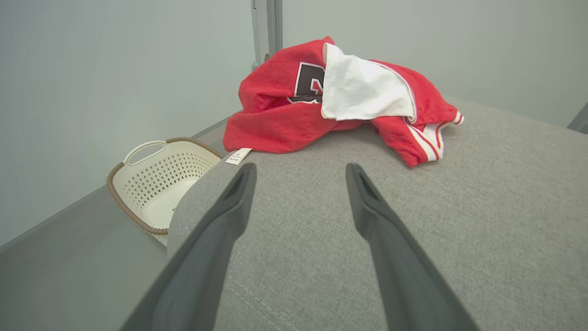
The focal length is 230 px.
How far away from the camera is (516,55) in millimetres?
522

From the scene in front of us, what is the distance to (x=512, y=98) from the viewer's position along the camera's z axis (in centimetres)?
57.8

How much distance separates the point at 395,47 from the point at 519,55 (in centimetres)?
29.4

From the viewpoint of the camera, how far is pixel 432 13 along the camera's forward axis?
557 millimetres

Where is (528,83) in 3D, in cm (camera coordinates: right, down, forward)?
(59.8, -19.1, 54.2)

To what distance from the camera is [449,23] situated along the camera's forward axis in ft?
1.810

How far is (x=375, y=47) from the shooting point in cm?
67.2

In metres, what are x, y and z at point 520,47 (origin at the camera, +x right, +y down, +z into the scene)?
(0.543, -0.266, 0.509)

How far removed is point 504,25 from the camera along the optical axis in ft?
1.636

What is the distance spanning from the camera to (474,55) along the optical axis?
56.5 centimetres

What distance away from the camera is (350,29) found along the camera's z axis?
0.677m

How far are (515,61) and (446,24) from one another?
0.191m

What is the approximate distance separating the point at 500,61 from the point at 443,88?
0.450 feet

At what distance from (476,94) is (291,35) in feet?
1.961

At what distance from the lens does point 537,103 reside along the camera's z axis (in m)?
0.558

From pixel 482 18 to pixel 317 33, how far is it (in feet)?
1.438

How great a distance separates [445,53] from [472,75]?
0.314 feet

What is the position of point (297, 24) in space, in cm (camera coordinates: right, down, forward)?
(1.5, -45.0, 75.1)
